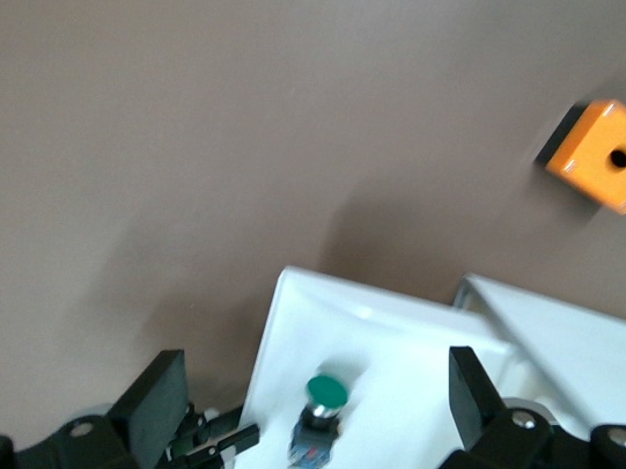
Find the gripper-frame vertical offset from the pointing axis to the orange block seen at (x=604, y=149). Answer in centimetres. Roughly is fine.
7 centimetres up

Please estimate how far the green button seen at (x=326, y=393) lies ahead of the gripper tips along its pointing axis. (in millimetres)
202 millimetres

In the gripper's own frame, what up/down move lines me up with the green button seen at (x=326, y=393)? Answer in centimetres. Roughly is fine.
14 centimetres down

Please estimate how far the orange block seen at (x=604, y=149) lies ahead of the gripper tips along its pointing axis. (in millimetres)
241 millimetres

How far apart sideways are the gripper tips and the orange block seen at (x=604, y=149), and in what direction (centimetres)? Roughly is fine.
24 centimetres to the right

